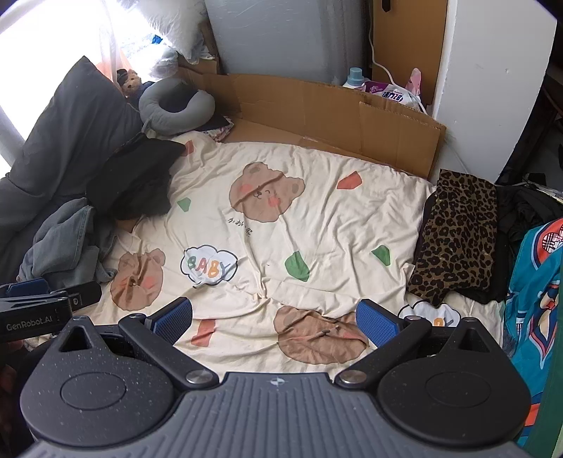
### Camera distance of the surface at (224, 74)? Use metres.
0.830

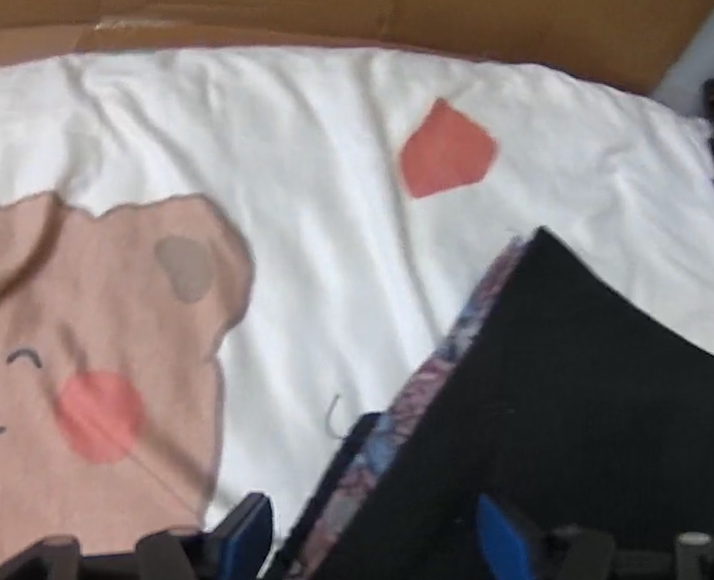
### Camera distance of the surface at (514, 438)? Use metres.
0.200

